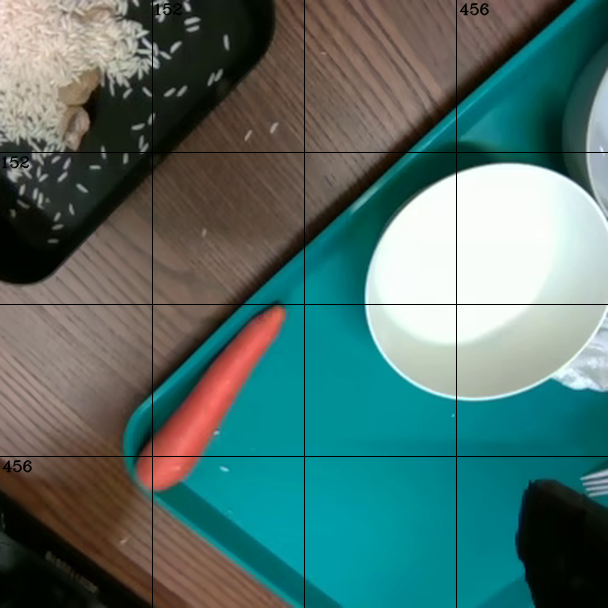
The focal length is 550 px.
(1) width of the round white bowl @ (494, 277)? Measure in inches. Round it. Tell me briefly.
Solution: Width-wise, the round white bowl @ (494, 277) comes in at 5 in.
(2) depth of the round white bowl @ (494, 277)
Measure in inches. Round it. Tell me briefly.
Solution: The distance between the lens and the round white bowl @ (494, 277) is 12 in.
